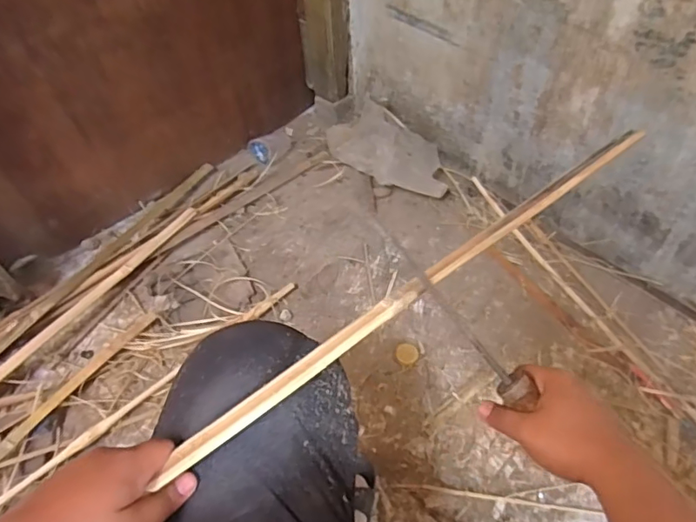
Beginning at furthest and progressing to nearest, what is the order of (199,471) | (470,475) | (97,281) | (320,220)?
1. (320,220)
2. (97,281)
3. (470,475)
4. (199,471)

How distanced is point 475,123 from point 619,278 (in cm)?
41.0

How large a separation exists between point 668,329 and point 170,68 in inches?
41.54

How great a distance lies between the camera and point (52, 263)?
1076 millimetres

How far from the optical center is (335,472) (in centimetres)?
43.8

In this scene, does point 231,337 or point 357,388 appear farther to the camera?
point 357,388

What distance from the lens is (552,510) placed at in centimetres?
74.0

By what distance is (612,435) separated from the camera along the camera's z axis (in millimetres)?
368

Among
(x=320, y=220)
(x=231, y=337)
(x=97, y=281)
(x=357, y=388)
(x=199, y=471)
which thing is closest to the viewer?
(x=199, y=471)

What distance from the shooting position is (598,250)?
101.0 centimetres

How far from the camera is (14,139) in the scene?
2.956ft

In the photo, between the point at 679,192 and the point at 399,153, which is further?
the point at 399,153

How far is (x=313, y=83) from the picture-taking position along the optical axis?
1286 millimetres

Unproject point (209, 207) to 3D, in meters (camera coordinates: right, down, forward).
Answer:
(-0.301, -0.116, 1.128)

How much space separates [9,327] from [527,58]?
101.1 centimetres

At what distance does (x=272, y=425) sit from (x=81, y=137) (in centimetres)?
80.4

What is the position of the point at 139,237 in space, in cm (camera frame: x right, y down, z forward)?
(-43.2, -4.8, 107.8)

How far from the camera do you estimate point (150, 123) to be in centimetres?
106.6

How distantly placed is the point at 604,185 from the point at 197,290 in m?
0.775

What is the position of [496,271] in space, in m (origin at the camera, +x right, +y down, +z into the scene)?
(0.288, 0.021, 1.008)

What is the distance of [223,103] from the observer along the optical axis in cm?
116.6

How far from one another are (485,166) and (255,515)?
2.971 ft

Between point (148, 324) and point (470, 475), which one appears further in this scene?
point (148, 324)
